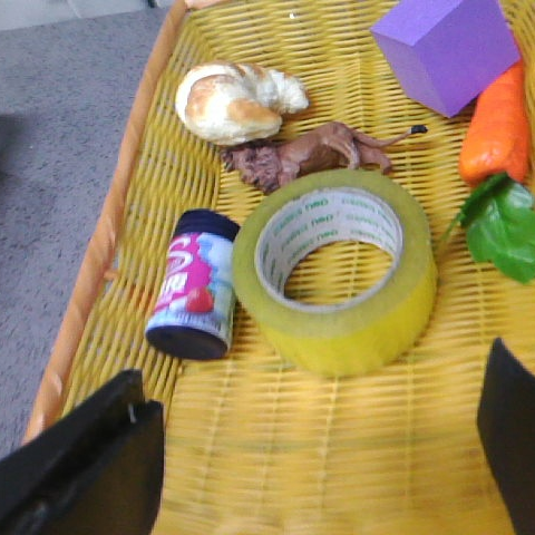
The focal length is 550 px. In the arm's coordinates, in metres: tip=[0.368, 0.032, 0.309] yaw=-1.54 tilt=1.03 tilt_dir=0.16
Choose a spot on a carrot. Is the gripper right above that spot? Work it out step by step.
Carrot: at (495, 145)
Spot straight below the gripper: below the image
Gap right in the image ≈ 0.082 m
Gap up in the image ≈ 0.203 m
Image right, in the arm's axes = (cos(yaw), sin(yaw)) = (cos(-1.54), sin(-1.54)) = (0.031, -1.000)
Image up, in the arm's axes = (-sin(yaw), cos(yaw)) = (1.000, 0.031)
Move = gap right × image right + gap up × image up = 0.082 × (0.031, -1.000) + 0.203 × (1.000, 0.031) = (0.206, -0.076) m
New position = tip + move = (0.368, 0.032) + (0.206, -0.076) = (0.574, -0.044) m
Length of the move = √(0.206² + (-0.076)²) = 0.220 m
Lined up (within 0.02 m)? 0.220 ≥ 0.02, so no
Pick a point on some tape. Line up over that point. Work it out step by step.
Tape: at (351, 337)
Spot straight below the gripper: below the image
Gap right in the image ≈ -0.009 m
Gap up in the image ≈ 0.086 m
Image right, in the arm's axes = (cos(yaw), sin(yaw)) = (cos(-1.54), sin(-1.54)) = (0.031, -1.000)
Image up, in the arm's axes = (-sin(yaw), cos(yaw)) = (1.000, 0.031)
Move = gap right × image right + gap up × image up = -0.009 × (0.031, -1.000) + 0.086 × (1.000, 0.031) = (0.086, 0.012) m
New position = tip + move = (0.368, 0.032) + (0.086, 0.012) = (0.454, 0.044) m
Length of the move = √(0.086² + 0.012²) = 0.087 m
Lined up already (within 0.02 m)? 0.087 ≥ 0.02, so no
